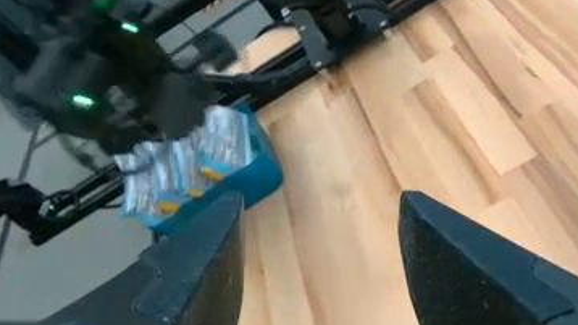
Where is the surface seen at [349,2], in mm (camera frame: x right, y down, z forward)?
(86, -228, 733)

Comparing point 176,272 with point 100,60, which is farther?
point 100,60

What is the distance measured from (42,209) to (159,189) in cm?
37.9

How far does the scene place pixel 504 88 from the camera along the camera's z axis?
58.7 centimetres

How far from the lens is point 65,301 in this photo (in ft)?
7.123

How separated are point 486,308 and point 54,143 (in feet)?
11.643

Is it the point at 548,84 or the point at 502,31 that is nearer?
the point at 548,84

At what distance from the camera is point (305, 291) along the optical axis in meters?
0.577

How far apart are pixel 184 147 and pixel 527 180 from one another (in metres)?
0.395

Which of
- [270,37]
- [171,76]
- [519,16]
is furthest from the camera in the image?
[270,37]

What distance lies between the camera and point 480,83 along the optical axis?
608mm

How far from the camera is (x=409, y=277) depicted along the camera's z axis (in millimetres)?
103

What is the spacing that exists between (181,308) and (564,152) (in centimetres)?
52.4

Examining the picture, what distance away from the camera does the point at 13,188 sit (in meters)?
0.859

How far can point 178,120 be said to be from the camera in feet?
1.713

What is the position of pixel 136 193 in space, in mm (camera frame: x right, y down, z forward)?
(-194, 38, 667)

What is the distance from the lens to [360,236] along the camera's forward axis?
0.578 meters

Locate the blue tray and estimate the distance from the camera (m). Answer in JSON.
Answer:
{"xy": [262, 170], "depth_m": 0.649}
